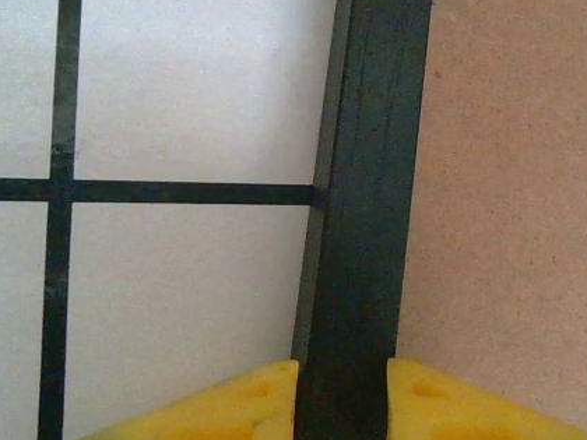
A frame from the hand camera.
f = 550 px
Judging by depth only, is pixel (253, 396) nearer to the viewer than pixel (151, 94)? Yes or no?
=> Yes
What's the distance to pixel (359, 74) from the camera position, in centimetres? Digits only.
=> 9.5
what depth is pixel (211, 358) at
Give it in centimetres. Digits only.
=> 10.2
What's the range from the camera to pixel (298, 18), in centimetres? Digits only.
=> 10.8
